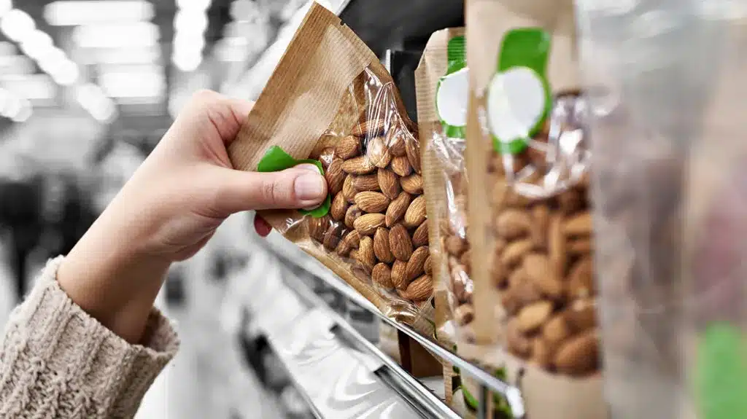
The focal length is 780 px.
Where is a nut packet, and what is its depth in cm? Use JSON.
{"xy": [445, 176], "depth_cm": 43.9}
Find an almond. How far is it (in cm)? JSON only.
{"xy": [542, 275], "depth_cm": 30.5}
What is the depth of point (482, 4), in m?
0.334
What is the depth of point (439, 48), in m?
0.457
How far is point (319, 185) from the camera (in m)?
0.535
